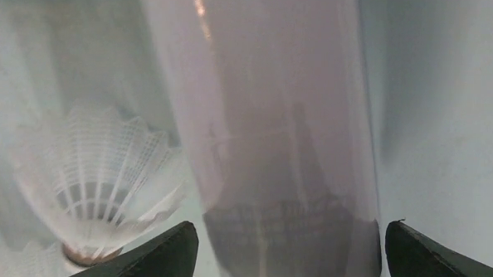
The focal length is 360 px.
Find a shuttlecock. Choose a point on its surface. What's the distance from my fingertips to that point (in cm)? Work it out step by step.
Where the fingertips would meet: pixel (289, 230), depth ~ 14.9 cm
Shuttlecock: pixel (100, 177), depth ~ 17.5 cm
Forward = object depth - fingertip depth = 17.5 - 14.9 = 2.6 cm
Right of the fingertips ~ -9.3 cm
Down from the fingertips ~ -2.2 cm
Straight-line distance = sqrt(forward**2 + right**2 + down**2) = sqrt(2.6**2 + (-9.3)**2 + (-2.2)**2) = 9.9 cm
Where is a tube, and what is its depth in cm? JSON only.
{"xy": [260, 45], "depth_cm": 9.7}
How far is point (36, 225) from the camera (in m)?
0.188
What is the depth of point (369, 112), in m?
0.151
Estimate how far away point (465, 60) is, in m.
0.145
